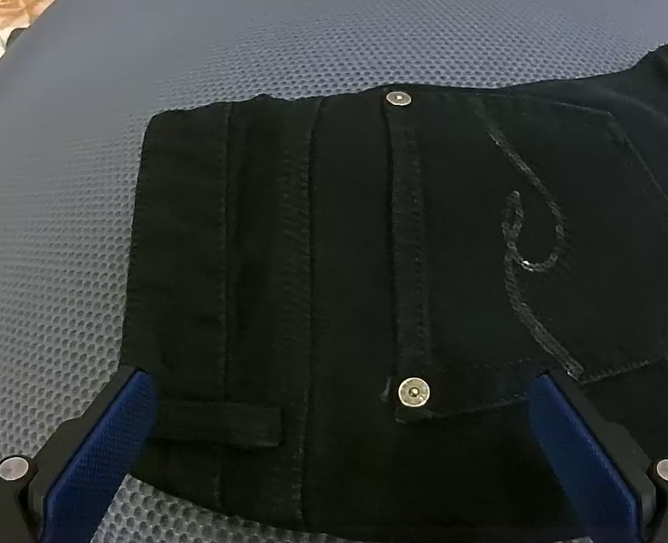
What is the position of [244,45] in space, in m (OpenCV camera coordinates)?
(-0.064, -0.158, 0.292)

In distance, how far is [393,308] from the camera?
0.15m

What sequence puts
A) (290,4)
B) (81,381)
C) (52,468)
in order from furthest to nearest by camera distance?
(290,4) > (81,381) > (52,468)

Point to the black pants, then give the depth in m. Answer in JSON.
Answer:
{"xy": [412, 255], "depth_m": 0.155}

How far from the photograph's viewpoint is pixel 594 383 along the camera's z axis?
5.29 inches

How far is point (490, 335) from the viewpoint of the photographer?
0.14m

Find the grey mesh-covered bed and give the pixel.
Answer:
(263, 46)

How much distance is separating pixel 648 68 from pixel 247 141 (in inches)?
8.86

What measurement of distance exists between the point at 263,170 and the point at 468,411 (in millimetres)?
109

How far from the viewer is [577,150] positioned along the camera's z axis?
16.3cm

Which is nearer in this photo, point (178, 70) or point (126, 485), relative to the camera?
point (126, 485)

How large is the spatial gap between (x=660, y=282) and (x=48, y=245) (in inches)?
11.78

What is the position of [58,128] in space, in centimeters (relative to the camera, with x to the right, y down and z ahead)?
(-20.2, -10.0, 28.1)

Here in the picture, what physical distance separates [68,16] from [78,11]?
0.048 feet

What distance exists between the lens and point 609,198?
15.8cm

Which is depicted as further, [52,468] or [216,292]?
[216,292]

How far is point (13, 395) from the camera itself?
180 mm

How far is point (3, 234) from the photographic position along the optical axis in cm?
23.6

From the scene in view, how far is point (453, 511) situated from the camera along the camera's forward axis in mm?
123
